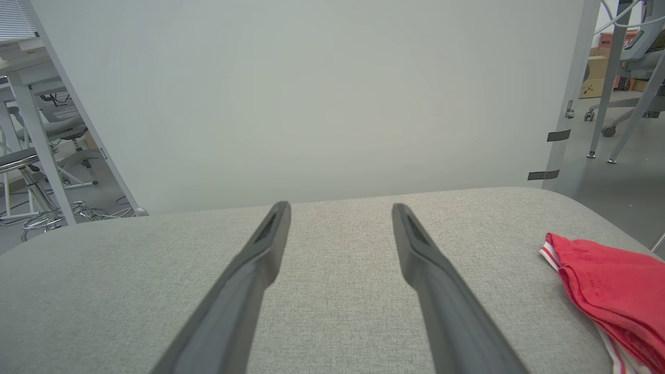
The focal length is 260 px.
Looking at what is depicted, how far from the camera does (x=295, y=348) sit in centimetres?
22.1

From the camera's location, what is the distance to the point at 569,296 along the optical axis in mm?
217

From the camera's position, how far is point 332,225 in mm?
383

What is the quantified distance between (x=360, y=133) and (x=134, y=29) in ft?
1.901

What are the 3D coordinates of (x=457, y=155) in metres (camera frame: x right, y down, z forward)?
(0.302, -0.072, 0.596)

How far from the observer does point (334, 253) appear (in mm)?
322

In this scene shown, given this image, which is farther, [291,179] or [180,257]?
[291,179]

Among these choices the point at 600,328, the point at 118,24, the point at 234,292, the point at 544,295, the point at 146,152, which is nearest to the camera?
the point at 234,292

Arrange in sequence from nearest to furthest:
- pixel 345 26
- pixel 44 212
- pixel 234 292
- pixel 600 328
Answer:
pixel 234 292 < pixel 600 328 < pixel 345 26 < pixel 44 212

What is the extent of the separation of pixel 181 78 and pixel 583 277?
2.577 feet

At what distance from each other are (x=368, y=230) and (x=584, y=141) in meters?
1.872

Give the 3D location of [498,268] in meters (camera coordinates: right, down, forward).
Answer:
(0.182, 0.089, 0.270)

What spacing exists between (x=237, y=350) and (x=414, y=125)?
587mm

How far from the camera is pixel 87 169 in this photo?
2430 mm

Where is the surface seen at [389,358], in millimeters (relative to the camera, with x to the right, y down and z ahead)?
(48, 140, 204)

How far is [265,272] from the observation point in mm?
83

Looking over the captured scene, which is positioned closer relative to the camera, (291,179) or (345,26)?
(345,26)

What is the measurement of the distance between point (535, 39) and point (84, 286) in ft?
2.763

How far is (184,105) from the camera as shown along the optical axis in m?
0.643

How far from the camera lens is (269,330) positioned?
24.0cm

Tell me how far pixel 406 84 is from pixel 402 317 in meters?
0.465

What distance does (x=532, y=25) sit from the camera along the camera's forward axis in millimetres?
453

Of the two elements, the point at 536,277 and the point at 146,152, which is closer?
the point at 536,277
